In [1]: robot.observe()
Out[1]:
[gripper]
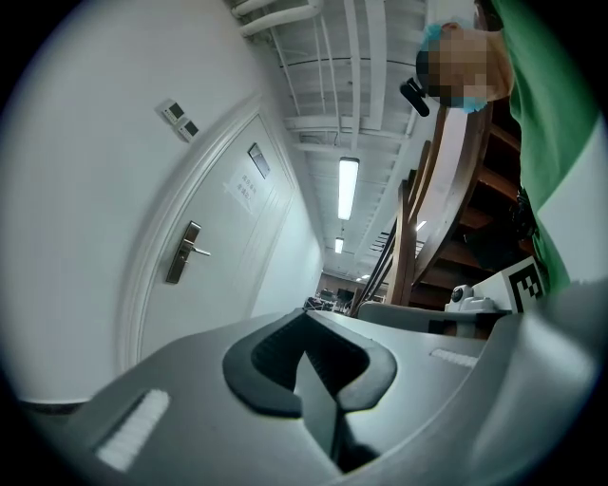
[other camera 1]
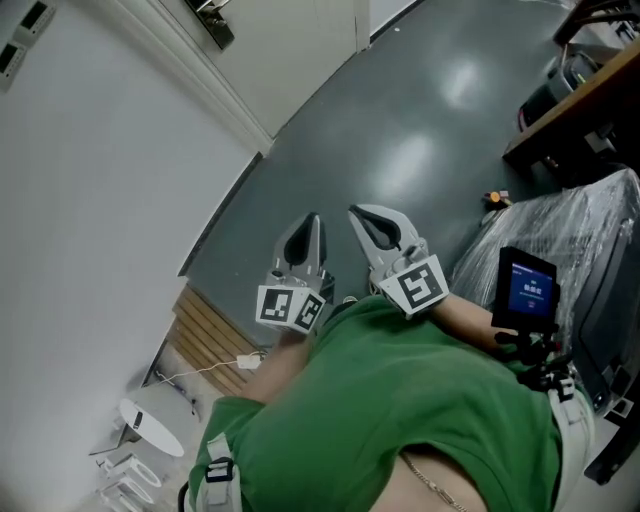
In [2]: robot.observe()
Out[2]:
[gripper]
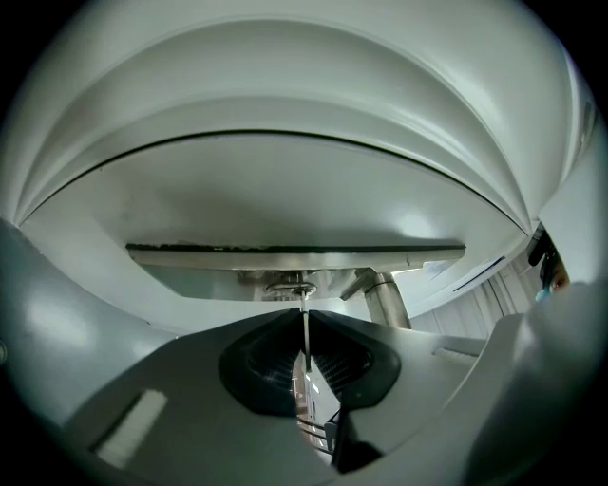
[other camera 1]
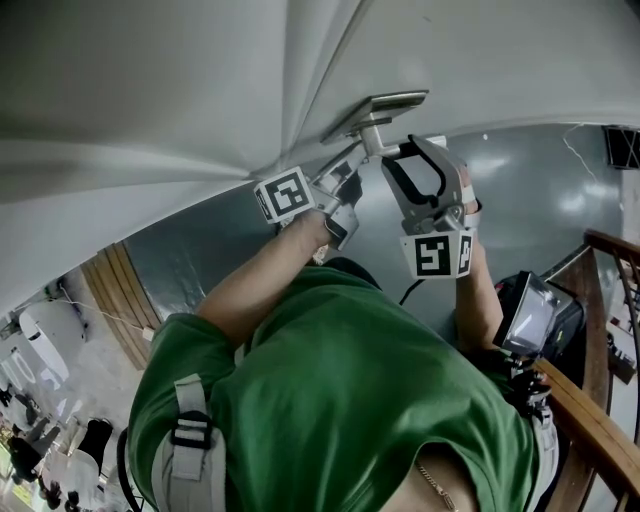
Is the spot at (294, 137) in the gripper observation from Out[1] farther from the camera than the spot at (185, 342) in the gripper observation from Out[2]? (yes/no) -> Yes
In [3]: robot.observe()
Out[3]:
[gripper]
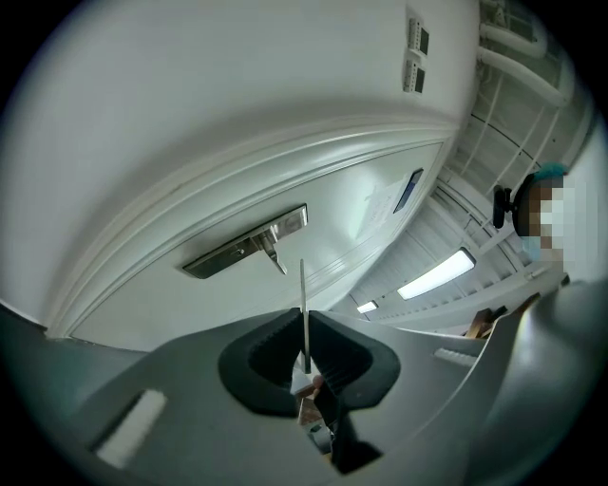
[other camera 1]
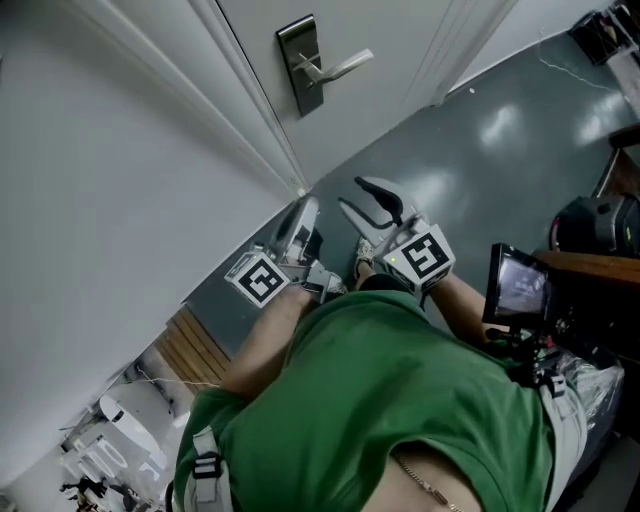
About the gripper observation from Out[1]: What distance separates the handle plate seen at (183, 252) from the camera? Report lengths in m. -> Approx. 0.594 m
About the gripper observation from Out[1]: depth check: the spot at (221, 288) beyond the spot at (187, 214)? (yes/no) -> Yes
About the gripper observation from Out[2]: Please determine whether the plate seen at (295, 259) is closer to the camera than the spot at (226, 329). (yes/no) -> No
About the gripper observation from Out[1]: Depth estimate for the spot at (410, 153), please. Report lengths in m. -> Approx. 0.958 m
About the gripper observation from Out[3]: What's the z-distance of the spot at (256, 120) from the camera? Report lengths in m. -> Approx. 0.151 m
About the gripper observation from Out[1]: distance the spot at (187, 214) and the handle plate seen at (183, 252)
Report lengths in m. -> Approx. 0.186 m
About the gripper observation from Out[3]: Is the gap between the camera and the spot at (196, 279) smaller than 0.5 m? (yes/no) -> Yes
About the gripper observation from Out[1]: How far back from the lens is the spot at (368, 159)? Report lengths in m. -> Approx. 1.405 m
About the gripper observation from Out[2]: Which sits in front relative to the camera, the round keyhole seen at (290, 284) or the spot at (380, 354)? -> The spot at (380, 354)
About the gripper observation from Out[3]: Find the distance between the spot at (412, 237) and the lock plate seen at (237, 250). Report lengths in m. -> Approx. 1.955 m
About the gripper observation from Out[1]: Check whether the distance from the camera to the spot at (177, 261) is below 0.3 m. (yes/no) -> No
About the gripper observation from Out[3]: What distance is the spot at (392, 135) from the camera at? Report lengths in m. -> Approx. 0.284 m
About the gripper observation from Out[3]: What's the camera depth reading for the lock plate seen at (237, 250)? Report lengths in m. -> Approx. 0.325 m
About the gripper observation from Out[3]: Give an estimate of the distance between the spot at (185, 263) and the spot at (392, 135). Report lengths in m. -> Approx. 0.593 m
